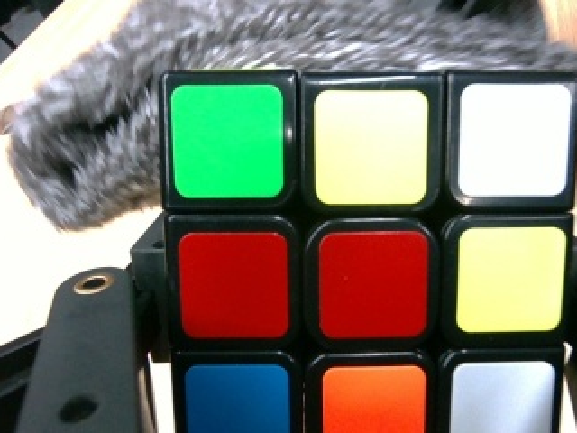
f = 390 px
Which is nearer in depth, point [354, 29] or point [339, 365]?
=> point [339, 365]
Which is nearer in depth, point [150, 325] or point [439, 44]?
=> point [150, 325]
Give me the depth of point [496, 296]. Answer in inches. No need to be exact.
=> 3
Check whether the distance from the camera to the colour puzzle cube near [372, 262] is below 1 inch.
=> No
